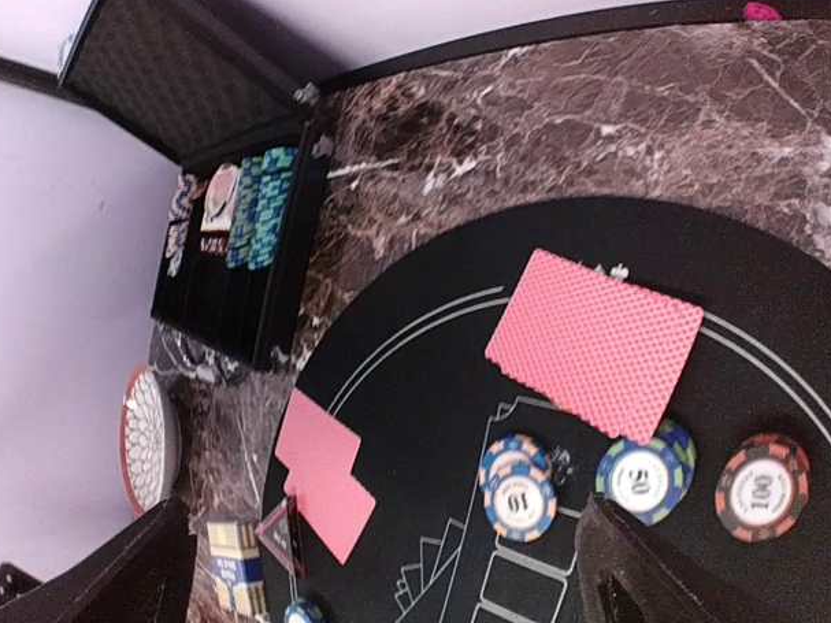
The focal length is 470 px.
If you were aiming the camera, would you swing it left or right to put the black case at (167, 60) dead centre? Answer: Left
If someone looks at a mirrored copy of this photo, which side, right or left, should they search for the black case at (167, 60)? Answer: Right
